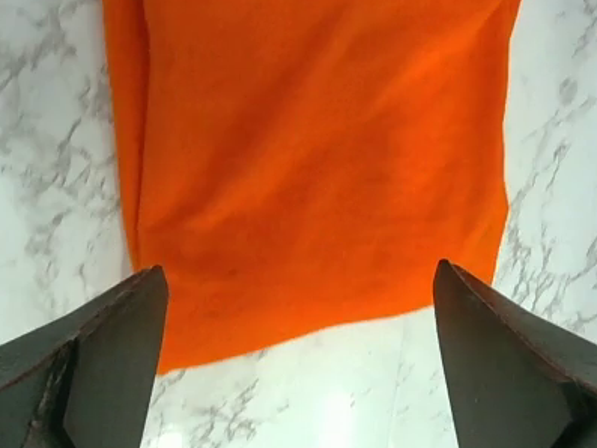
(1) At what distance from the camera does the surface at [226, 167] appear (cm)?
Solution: 20.1 cm
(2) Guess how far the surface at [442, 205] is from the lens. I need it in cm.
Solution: 24.2 cm
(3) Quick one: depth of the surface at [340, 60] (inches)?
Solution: 8.1 in
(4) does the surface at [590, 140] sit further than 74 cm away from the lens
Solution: no
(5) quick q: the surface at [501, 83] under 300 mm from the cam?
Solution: yes
